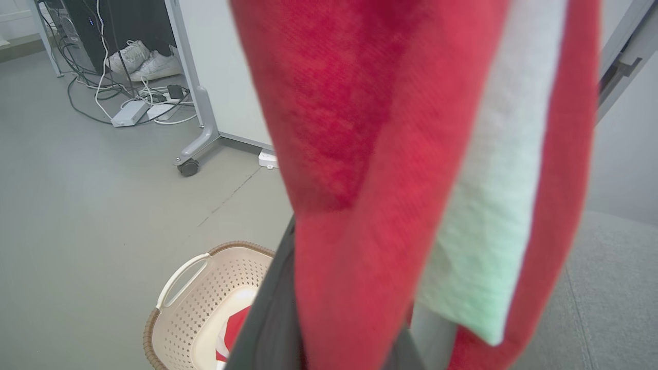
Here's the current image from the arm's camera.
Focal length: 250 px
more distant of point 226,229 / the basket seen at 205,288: point 226,229
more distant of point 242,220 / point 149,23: point 149,23
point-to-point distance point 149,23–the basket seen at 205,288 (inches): 59.5
